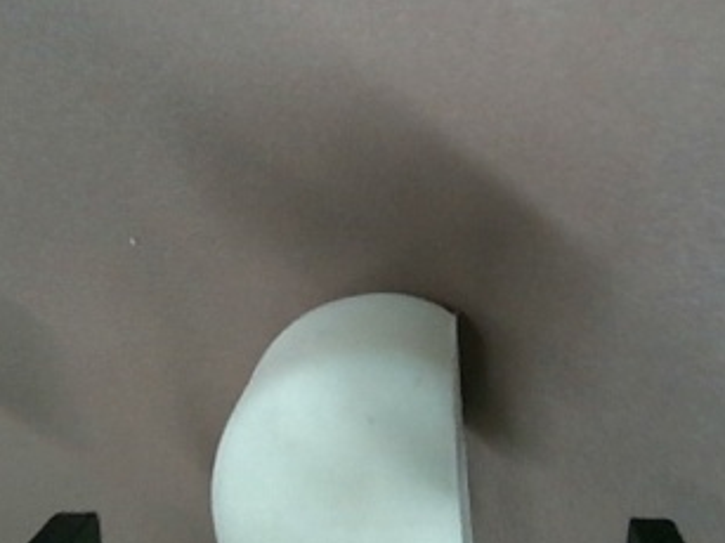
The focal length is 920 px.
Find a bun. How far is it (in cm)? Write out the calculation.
Pixel: (348, 492)
Opposite edges: (210, 505), (469, 486)
Size in the image = sqrt((469 - 210)^2 + (505 - 486)^2) = 260 px
Physical size: about 4.4 cm
Depth = focal length * physical size / size in the image = 920 * 4.4 / 260 = 15.6 cm
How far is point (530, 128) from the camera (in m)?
0.167
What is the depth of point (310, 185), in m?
0.171
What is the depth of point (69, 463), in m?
0.188
